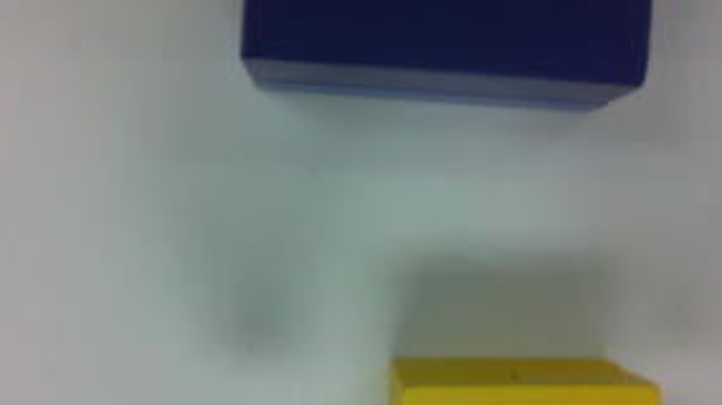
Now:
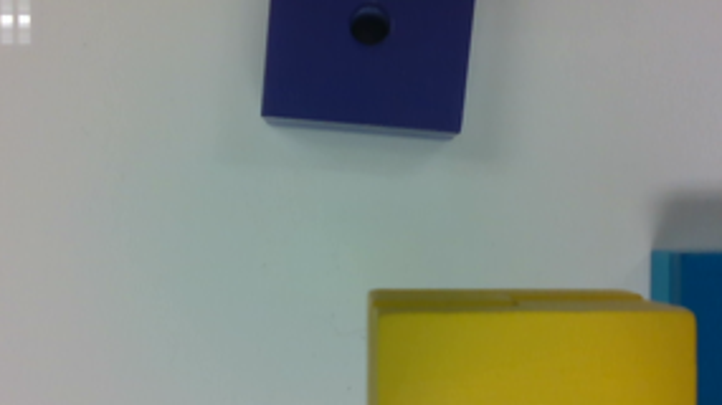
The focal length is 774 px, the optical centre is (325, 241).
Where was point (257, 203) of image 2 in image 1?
[236, 234]
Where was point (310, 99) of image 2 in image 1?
[339, 23]
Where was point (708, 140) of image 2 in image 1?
out of view
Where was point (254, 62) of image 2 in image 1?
out of view
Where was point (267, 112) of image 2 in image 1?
[247, 54]
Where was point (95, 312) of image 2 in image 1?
out of view
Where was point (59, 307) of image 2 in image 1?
out of view
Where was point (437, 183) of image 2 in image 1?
[572, 191]
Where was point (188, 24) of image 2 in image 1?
out of view
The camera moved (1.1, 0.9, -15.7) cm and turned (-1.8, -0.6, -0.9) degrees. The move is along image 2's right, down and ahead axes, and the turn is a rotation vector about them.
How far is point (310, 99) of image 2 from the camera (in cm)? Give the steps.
Same point in image 1: (339, 23)
Lens distortion: small
With the camera's turn undone = (339, 23) rotated by (1.8, 0.6, 0.9) degrees = (351, -3)
Disparity in y = -3 − 99 = -102 px
Pixels from centre = -3 − 241 = -244 px
Depth = (focal length × move down − pixels from centre × move ahead) / disparity = (774 × 0.9 − (-244) × (-15.7)) / (-102) = (696.6 − 3830.8) / (-102) = -3134.2 / (-102) = 30.7 cm
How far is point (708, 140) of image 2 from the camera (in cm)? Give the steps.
Same point in image 1: out of view, so can't triangulate
Estimated depth ≈ 33.5 cm
